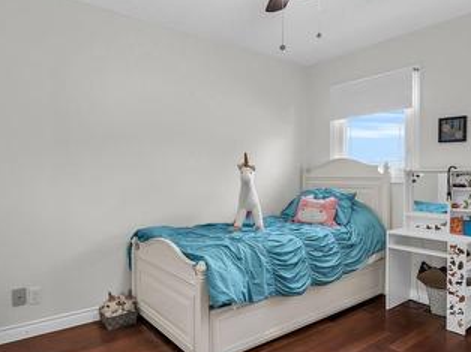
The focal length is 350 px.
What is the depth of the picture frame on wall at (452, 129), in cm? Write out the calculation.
Edges: (437, 129), (467, 129)
Actual span ≈ 24.5 cm
Apparent span = 467 − 437 = 30 px
Distance = focal length × actual span ÷ apparent span = 350 × 24.5 ÷ 30 = 285.8 cm
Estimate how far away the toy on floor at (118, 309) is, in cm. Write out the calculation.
Edges: (98, 311), (137, 311)
Actual span ≈ 29.4 cm
Apparent span = 137 − 98 = 39 px
Distance = focal length × actual span ÷ apparent span = 350 × 29.4 ÷ 39 = 263.8 cm
